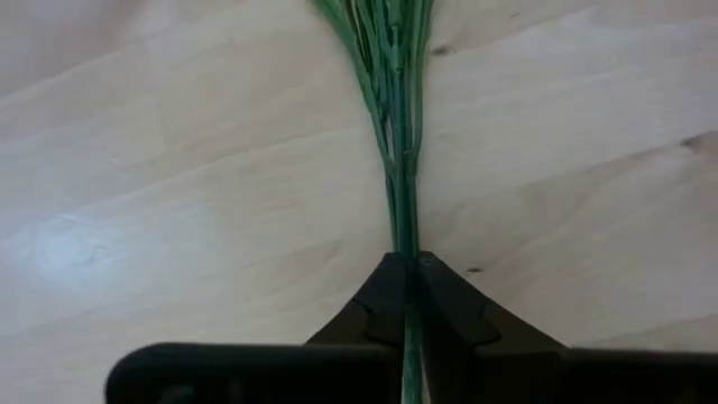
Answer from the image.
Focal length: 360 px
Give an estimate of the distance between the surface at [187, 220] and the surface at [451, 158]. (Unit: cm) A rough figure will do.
8

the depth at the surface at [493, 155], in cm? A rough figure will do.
10

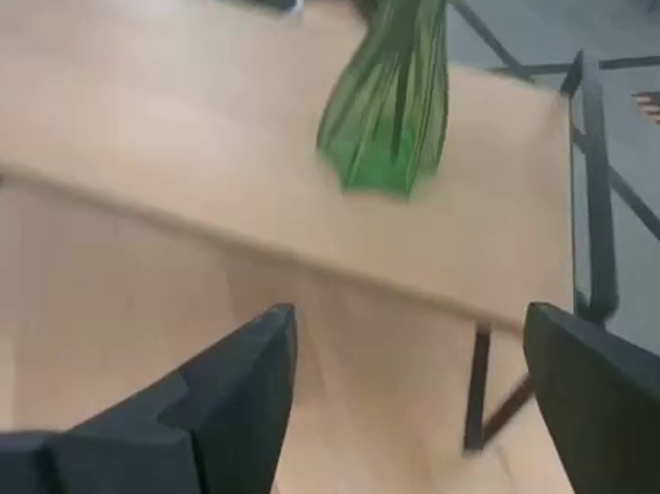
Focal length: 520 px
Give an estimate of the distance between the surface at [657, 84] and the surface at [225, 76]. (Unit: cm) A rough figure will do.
266

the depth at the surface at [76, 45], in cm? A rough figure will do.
31

